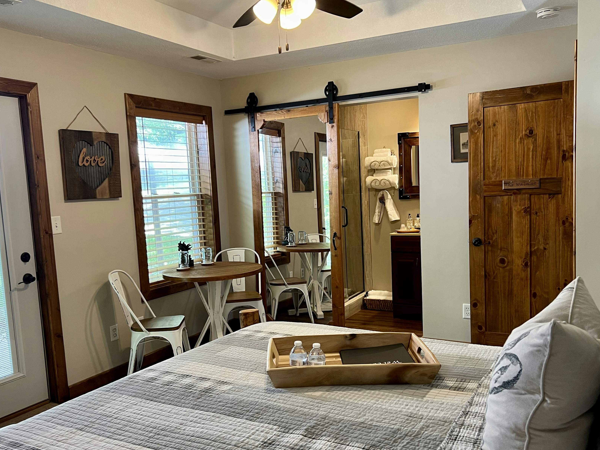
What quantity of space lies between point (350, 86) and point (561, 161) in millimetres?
1833

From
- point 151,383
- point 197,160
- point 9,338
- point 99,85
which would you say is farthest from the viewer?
point 197,160

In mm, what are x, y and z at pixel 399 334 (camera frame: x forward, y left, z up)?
(2053, -416, -457)

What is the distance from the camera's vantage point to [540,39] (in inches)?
144

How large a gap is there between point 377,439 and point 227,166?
13.2 feet

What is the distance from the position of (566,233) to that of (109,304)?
3.38m

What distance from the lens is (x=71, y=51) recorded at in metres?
3.56

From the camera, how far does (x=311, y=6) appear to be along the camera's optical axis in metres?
2.55

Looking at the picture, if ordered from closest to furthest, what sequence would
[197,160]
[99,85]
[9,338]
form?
[9,338]
[99,85]
[197,160]

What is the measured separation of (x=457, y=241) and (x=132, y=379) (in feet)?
9.50

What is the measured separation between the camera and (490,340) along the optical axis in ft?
12.2

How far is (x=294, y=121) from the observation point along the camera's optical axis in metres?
4.71

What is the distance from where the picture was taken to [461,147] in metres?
3.95

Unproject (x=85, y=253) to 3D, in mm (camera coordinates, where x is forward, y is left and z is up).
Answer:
(3615, 1554, -209)

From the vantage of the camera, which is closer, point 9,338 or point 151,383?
point 151,383

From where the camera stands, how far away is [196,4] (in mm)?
3565

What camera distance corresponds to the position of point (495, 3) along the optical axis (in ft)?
10.7

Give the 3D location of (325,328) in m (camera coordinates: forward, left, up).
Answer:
(2.33, -0.12, -0.49)

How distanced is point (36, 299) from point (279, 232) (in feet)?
7.33

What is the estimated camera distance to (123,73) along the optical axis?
13.0ft

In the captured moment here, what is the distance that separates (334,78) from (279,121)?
0.68 meters

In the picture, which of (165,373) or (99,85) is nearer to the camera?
(165,373)

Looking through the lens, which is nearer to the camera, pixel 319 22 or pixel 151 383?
pixel 151 383
